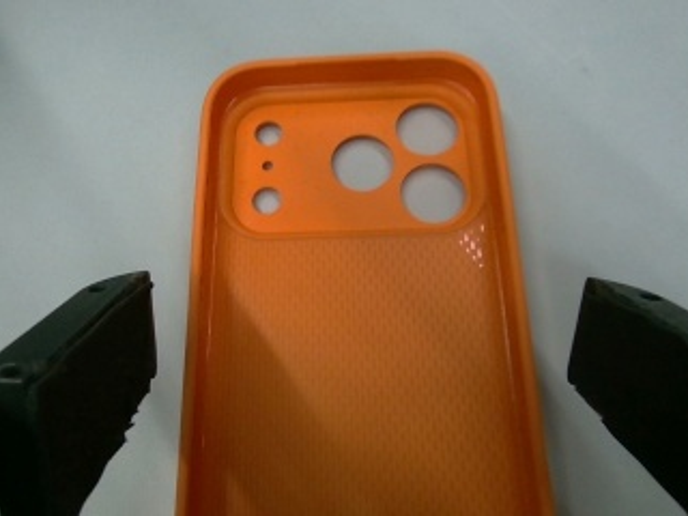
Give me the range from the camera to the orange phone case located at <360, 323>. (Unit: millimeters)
about 114 millimeters
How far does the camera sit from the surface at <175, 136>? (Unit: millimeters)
about 135 millimeters
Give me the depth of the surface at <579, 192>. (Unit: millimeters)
about 127 millimeters
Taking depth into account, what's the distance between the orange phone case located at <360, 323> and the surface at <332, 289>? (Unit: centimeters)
about 1.1 centimeters
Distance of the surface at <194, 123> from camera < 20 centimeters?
yep
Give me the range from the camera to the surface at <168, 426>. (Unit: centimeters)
about 11.0 centimeters
